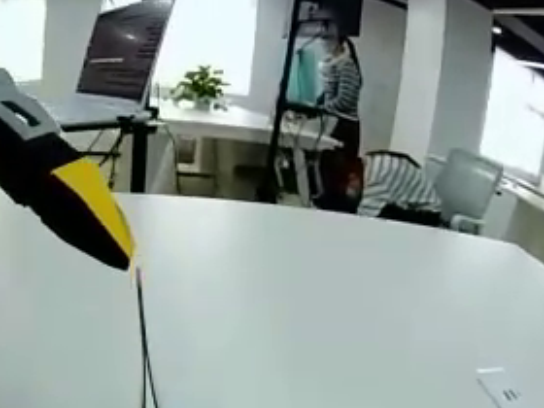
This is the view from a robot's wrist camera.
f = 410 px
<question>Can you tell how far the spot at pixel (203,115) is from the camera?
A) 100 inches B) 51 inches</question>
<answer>A)</answer>
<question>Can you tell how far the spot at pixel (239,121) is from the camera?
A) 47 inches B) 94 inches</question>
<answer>B)</answer>
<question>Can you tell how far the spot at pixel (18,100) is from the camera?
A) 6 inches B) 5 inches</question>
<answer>A)</answer>
